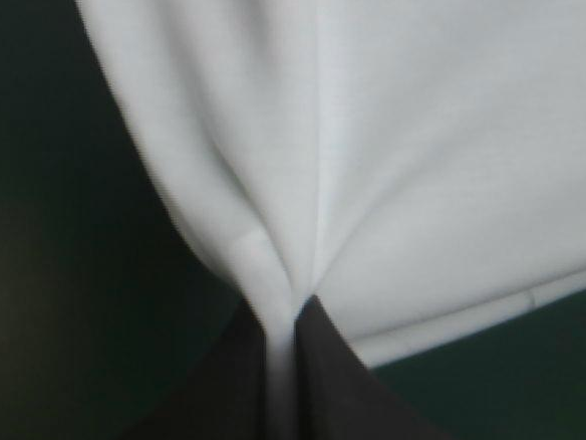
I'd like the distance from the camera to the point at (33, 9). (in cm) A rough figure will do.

18 centimeters

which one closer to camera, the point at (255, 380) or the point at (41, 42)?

The point at (255, 380)

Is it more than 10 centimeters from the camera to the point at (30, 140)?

Yes

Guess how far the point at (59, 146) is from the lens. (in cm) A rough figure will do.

19 centimeters

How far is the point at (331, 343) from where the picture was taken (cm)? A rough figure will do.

9 centimeters

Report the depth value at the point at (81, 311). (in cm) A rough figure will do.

20 centimeters

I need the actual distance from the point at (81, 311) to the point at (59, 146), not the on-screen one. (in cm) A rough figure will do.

7 centimeters

